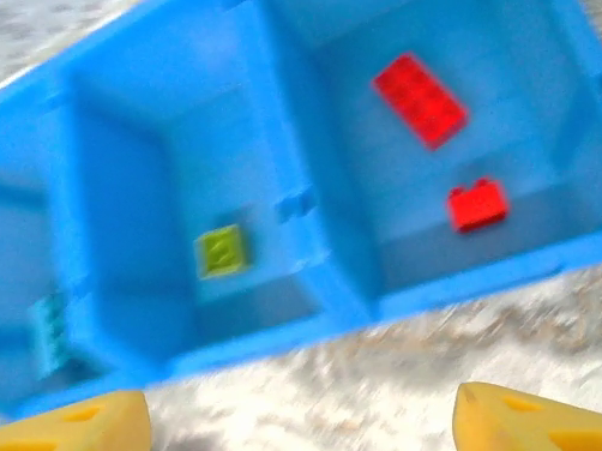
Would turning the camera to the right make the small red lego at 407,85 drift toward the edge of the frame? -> No.
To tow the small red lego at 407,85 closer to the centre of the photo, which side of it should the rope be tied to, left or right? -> Left.
